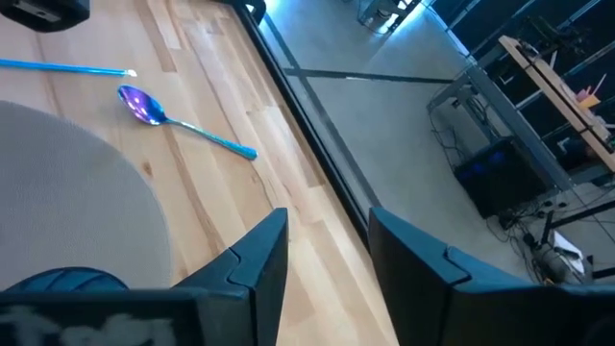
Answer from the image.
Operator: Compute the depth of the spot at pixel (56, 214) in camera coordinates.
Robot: About 31.4 centimeters.
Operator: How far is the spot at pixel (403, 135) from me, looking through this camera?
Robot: About 250.5 centimeters.
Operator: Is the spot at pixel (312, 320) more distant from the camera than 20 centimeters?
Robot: Yes.
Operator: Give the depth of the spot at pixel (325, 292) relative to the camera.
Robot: About 42.9 centimeters.
